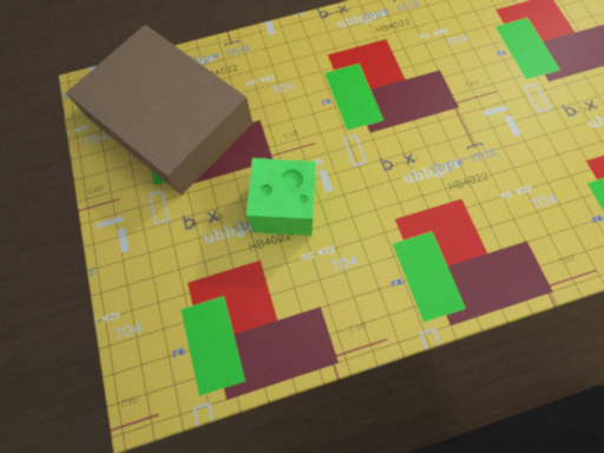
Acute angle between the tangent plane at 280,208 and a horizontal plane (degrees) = 0
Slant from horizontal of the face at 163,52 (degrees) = 0
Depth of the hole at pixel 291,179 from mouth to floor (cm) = 0.7
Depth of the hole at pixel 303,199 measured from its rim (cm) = 0.5
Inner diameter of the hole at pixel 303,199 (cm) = 1.1
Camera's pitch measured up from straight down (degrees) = 18
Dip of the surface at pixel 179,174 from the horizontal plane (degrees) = 89
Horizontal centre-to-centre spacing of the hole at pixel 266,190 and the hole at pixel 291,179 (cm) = 3.3
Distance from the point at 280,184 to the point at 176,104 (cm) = 18.0
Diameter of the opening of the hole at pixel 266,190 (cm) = 1.5
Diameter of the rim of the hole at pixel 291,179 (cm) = 2.7
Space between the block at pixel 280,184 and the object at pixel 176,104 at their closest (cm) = 6.7
